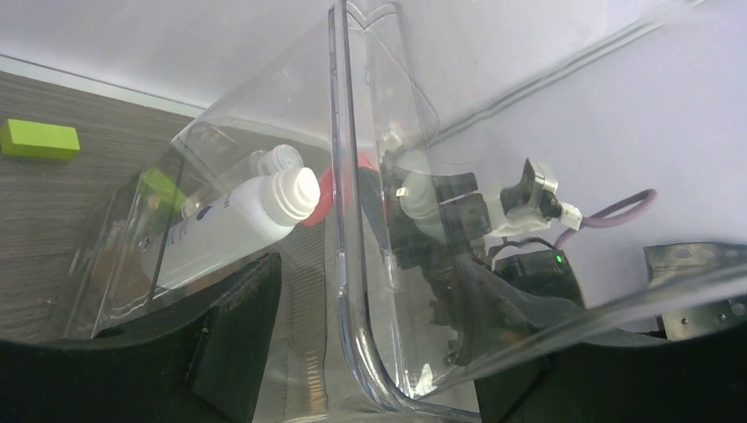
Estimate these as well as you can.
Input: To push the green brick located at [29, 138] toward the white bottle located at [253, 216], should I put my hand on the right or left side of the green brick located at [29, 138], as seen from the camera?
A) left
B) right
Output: A
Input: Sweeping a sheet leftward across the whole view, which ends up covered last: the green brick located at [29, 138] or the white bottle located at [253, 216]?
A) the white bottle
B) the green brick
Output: B
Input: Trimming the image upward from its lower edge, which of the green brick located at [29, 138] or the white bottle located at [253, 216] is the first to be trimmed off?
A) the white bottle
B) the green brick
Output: A
